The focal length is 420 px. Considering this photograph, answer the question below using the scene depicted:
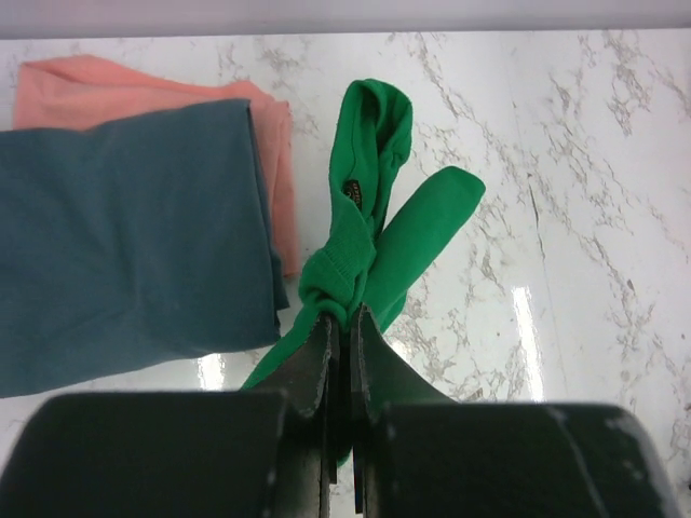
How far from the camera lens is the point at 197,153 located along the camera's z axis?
14.05 inches

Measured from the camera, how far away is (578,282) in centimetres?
48.3

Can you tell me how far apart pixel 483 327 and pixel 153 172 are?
1.160 ft

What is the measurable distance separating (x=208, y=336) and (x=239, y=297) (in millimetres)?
39

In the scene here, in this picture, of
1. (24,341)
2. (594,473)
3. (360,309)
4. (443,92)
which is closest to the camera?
(594,473)

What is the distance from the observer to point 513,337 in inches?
18.10

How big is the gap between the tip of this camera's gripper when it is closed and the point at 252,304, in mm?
218

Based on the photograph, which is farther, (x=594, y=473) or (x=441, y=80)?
(x=441, y=80)

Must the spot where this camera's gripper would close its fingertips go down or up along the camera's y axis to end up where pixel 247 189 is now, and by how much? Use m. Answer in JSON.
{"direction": "up", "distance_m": 0.079}

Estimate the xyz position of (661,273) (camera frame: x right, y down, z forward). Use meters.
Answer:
(0.377, 0.015, 0.509)

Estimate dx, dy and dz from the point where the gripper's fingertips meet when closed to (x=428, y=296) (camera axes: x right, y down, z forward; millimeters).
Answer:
(82, 18, 294)

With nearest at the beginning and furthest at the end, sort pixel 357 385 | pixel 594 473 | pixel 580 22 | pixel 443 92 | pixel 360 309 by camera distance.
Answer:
pixel 594 473, pixel 357 385, pixel 360 309, pixel 443 92, pixel 580 22

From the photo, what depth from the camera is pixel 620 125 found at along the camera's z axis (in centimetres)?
51.6

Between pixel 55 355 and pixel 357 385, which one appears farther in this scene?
pixel 55 355

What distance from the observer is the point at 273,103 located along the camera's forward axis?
416mm

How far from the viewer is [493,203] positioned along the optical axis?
1.539 feet

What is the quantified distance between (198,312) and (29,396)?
0.17 m

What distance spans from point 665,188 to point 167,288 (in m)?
0.58

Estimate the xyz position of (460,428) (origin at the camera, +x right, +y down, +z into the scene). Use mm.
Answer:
(8, 13, 32)

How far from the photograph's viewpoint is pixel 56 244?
0.33 m

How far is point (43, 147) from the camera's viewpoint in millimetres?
339

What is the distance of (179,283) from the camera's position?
340 millimetres

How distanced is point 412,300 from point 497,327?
0.330 feet

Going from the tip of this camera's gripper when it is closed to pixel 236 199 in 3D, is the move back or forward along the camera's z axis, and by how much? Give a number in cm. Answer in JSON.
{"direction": "forward", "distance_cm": 20.8}

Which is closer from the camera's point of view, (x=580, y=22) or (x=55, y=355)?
(x=55, y=355)

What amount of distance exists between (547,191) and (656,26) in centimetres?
28.5

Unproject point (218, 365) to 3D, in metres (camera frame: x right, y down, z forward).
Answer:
(-0.124, 0.097, 0.393)
